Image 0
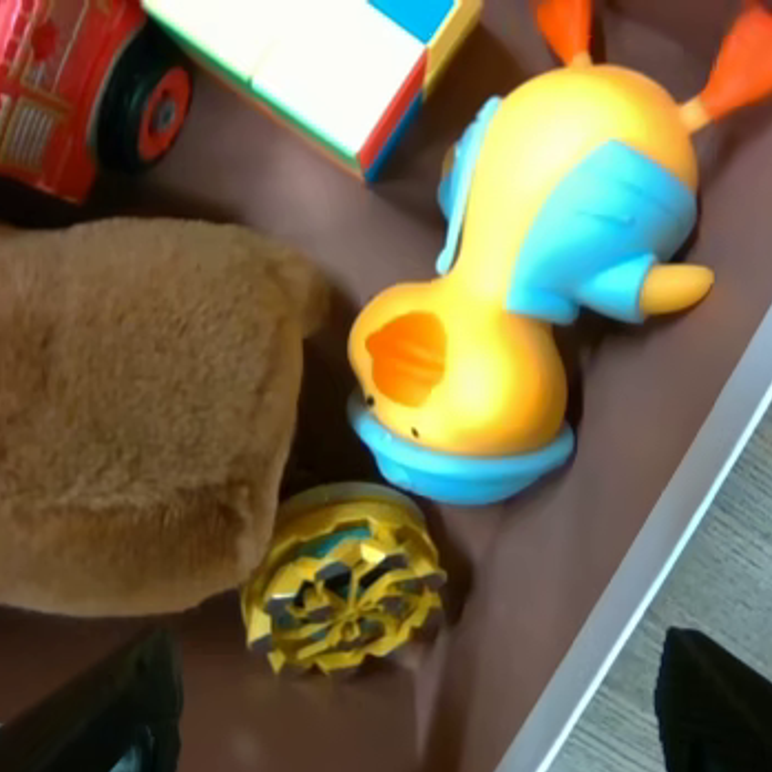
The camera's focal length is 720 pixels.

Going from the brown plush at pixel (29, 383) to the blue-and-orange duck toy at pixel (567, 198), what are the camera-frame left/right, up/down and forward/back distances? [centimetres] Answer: 9.8 cm right, 3.8 cm up and 2.0 cm forward
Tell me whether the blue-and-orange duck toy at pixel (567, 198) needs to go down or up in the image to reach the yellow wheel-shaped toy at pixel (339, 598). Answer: down
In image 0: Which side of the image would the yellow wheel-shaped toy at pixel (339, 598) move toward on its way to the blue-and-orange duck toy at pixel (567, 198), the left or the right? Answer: right
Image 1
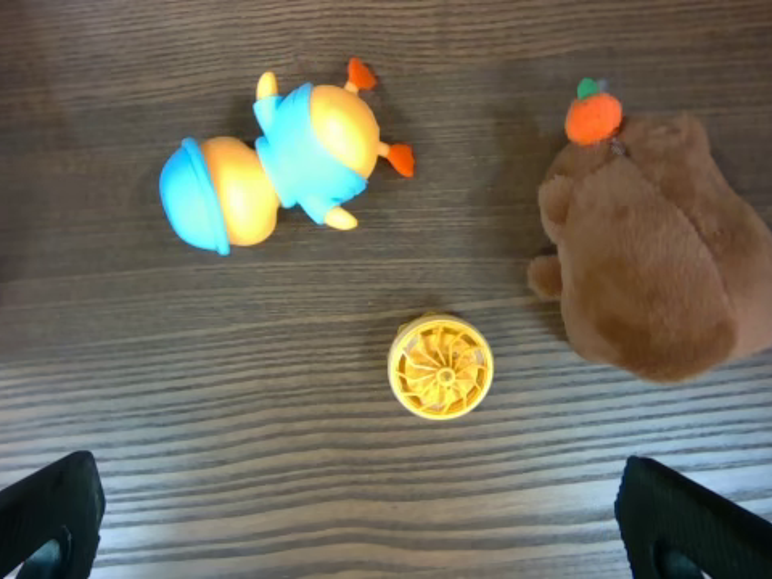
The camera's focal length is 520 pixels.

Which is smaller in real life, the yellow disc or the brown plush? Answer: the yellow disc
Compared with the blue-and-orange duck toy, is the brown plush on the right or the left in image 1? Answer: right
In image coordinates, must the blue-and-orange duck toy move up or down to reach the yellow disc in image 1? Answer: down
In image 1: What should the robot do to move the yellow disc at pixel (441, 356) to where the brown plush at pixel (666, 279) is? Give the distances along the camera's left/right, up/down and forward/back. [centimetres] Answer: 7.3 cm right, 3.6 cm up and 6.2 cm back
